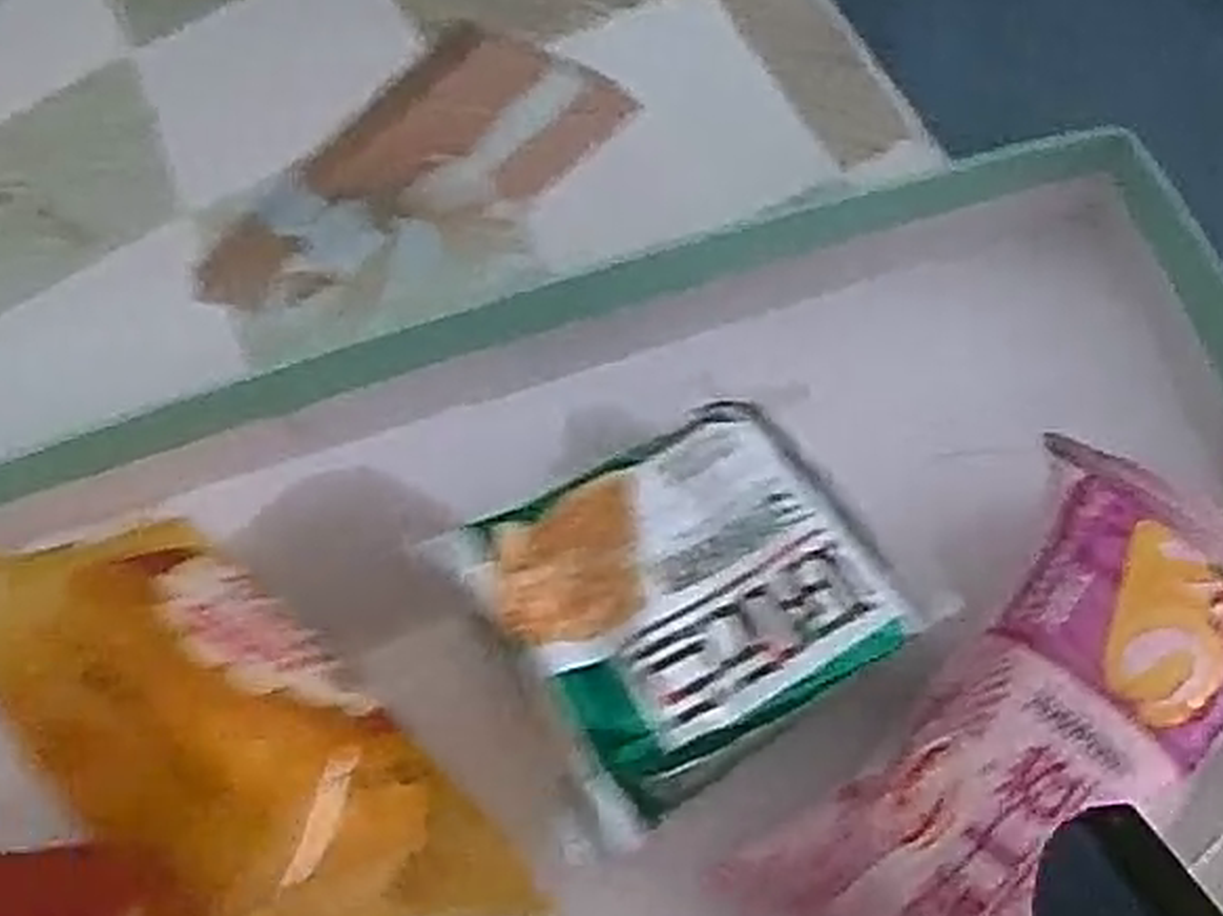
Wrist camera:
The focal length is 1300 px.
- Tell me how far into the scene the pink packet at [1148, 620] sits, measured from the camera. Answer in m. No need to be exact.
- 0.18m
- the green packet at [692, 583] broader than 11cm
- Nope
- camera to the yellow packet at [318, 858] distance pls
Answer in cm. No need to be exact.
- 19cm
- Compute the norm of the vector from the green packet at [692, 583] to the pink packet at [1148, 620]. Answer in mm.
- 75mm
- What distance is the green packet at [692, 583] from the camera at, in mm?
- 208mm
